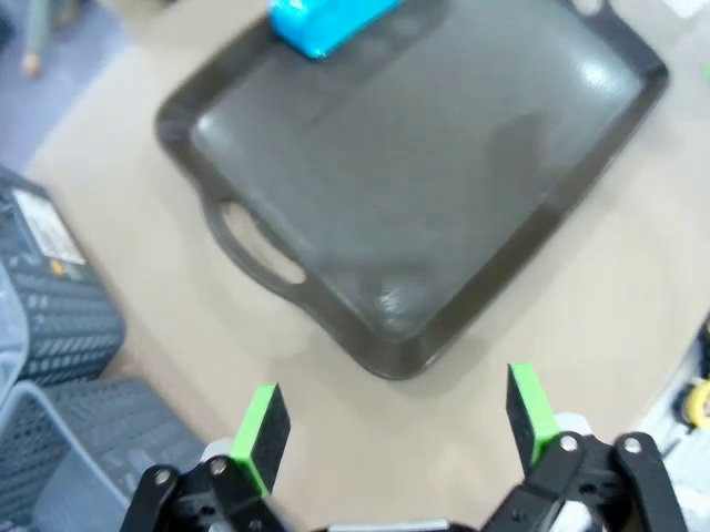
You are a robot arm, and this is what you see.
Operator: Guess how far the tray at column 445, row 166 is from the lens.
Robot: The depth is 29.1 cm.
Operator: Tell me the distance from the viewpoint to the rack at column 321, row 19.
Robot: The rack at column 321, row 19 sits about 26.1 cm away.
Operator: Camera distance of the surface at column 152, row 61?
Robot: Looks like 31.7 cm.
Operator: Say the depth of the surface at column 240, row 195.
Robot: Roughly 29.8 cm.
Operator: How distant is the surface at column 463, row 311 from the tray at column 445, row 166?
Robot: Roughly 10.9 cm.
